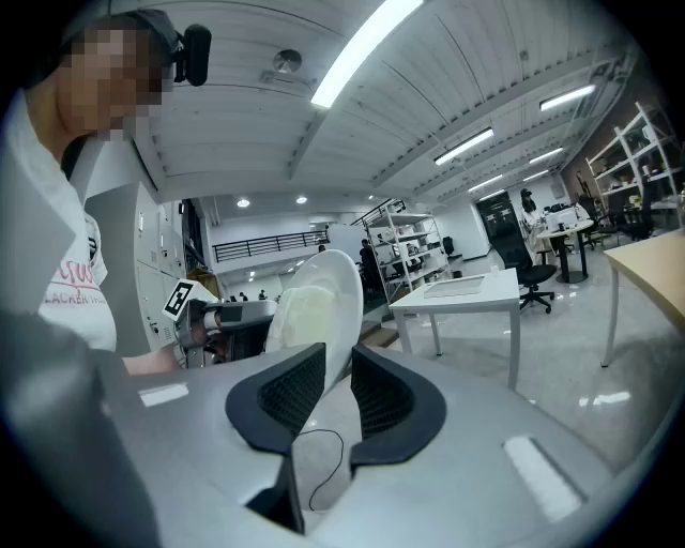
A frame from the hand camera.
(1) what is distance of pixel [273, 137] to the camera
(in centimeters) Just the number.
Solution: 146.0
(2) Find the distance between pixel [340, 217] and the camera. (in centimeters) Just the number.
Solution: 900.9
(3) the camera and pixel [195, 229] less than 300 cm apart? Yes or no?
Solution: no
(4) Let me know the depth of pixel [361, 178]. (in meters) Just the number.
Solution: 2.969
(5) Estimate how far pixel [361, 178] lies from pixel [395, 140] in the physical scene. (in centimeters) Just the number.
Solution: 104.9
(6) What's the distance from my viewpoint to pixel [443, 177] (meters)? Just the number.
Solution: 3.402
